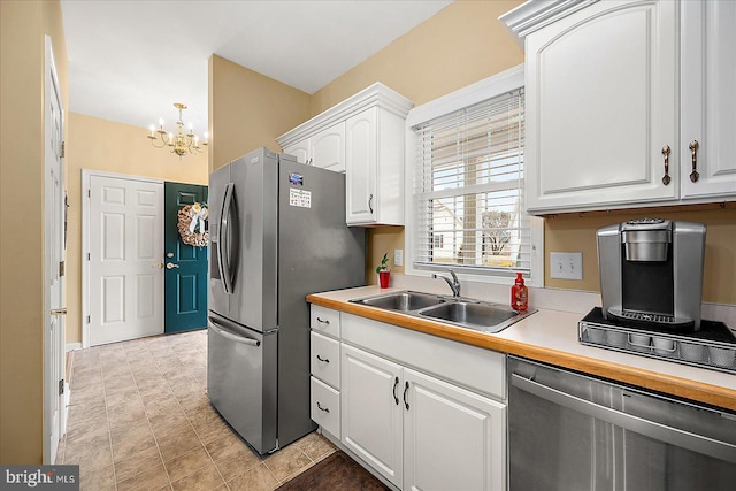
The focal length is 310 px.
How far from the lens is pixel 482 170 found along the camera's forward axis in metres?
1.92

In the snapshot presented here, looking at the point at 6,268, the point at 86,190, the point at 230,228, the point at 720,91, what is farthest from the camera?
the point at 86,190

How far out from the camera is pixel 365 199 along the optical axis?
6.98 ft

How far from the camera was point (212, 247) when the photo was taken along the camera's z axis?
87.7 inches

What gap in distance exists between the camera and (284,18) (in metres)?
2.25

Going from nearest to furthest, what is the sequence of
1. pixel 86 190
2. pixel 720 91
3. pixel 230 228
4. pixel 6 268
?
pixel 720 91
pixel 6 268
pixel 230 228
pixel 86 190

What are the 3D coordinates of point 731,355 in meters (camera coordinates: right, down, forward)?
(0.99, 0.30, 0.84)

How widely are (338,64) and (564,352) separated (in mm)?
2823

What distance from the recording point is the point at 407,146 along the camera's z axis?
2.27 metres

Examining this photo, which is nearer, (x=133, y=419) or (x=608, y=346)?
(x=608, y=346)

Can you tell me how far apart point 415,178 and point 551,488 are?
5.95 ft

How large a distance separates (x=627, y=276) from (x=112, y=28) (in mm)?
3590

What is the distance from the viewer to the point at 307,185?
6.66 ft

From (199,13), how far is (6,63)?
1.26 metres

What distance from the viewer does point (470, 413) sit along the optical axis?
1.19 metres

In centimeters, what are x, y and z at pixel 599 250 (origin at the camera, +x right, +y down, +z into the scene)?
(91, 2, 121)

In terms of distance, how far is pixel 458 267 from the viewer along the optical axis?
79.9 inches

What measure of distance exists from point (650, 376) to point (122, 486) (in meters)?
2.32

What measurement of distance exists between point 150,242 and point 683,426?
16.7 feet

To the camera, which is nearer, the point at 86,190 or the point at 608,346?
the point at 608,346

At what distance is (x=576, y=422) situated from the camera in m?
0.95

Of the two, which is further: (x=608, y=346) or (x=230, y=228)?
(x=230, y=228)

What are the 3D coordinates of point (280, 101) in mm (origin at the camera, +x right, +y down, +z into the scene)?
(-872, -1425, 3070)
